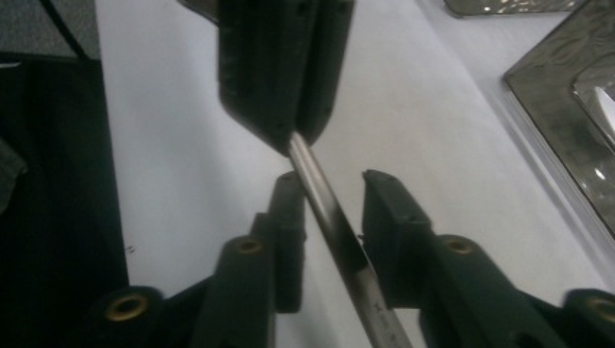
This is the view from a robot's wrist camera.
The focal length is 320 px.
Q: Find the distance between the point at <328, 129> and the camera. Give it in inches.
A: 7 in
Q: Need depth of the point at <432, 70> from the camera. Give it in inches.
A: 8 in
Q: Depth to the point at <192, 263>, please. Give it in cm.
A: 13 cm
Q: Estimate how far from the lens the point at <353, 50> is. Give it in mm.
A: 203 mm
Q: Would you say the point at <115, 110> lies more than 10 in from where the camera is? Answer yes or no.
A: no
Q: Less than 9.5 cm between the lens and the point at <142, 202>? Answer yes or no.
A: no
